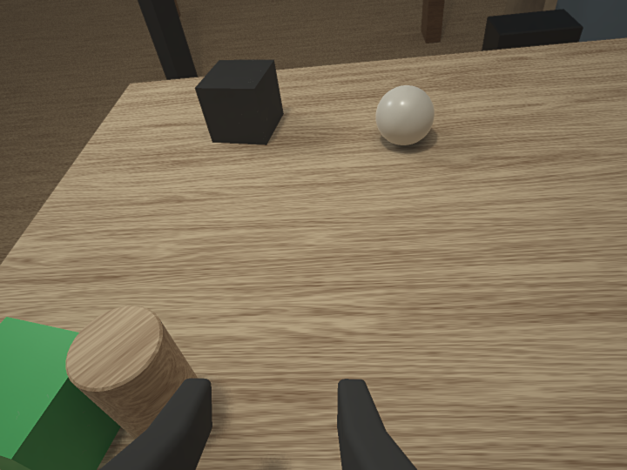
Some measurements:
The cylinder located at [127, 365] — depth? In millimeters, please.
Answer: Roughly 147 millimeters from the viewpoint.
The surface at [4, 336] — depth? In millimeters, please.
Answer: Roughly 182 millimeters from the viewpoint.
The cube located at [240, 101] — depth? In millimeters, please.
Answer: Roughly 327 millimeters from the viewpoint.
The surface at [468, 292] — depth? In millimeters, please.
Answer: Roughly 229 millimeters from the viewpoint.
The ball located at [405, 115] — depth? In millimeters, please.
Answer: Roughly 299 millimeters from the viewpoint.
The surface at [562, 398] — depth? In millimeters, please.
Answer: Roughly 186 millimeters from the viewpoint.
